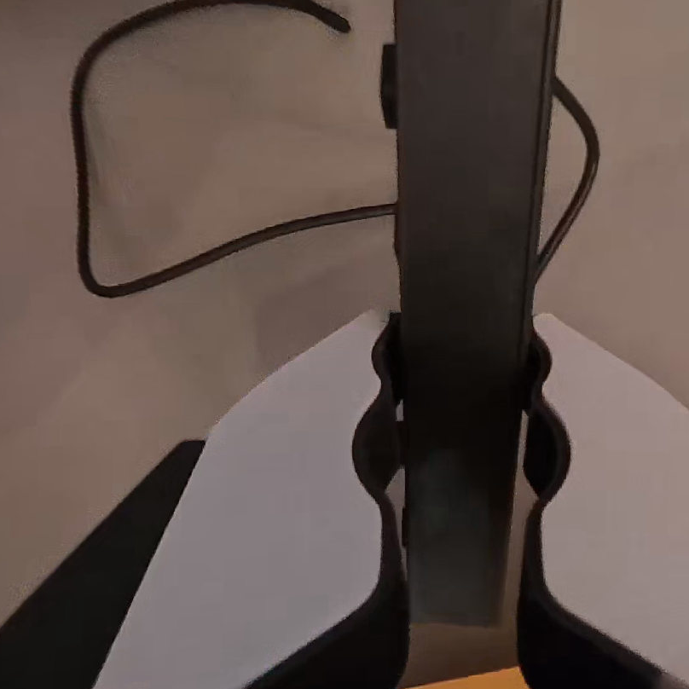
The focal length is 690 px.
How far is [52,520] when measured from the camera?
15.07 inches

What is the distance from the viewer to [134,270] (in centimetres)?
36.8

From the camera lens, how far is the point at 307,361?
0.114 meters

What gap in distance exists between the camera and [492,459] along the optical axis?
0.118 meters

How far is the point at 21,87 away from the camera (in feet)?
1.329

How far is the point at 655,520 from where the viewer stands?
76 millimetres

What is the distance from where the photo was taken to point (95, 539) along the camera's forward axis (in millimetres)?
86
